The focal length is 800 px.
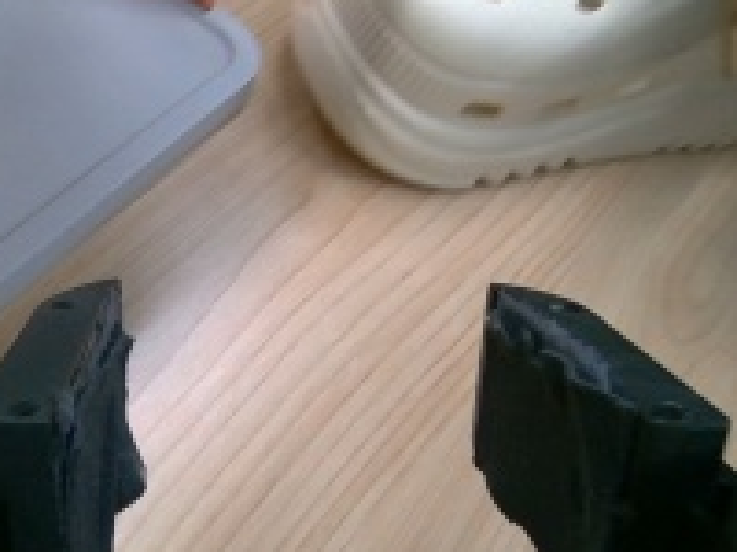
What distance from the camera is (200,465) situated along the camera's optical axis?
204 mm

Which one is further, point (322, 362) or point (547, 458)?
point (322, 362)

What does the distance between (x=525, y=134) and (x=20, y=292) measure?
182mm

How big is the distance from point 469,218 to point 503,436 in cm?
20.5

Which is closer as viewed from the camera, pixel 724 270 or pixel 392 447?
pixel 392 447

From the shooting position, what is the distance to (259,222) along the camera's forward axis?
0.259m

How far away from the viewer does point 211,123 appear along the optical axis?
268 mm

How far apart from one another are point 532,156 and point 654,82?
0.172 ft

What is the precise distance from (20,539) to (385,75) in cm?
21.2

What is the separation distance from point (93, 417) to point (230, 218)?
0.175 m

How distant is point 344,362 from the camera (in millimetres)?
242

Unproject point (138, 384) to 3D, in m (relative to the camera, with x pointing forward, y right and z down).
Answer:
(0.209, -0.062, 0.029)

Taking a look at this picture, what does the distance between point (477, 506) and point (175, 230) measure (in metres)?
0.121

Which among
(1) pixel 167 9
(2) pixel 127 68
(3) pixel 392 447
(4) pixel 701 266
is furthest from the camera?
(4) pixel 701 266

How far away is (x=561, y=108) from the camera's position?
30.0 cm

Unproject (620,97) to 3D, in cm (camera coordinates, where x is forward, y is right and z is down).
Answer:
(31.8, 9.0, -6.4)

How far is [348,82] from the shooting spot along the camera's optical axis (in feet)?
0.883

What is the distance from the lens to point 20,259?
206 millimetres

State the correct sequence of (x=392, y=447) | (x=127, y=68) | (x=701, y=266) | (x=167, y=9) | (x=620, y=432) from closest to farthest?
1. (x=620, y=432)
2. (x=392, y=447)
3. (x=127, y=68)
4. (x=167, y=9)
5. (x=701, y=266)

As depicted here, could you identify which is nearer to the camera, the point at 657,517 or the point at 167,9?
the point at 657,517

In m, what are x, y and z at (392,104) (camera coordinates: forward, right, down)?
(0.265, 0.006, -0.054)

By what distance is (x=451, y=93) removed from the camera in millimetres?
266

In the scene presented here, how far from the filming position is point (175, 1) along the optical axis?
28.5 cm
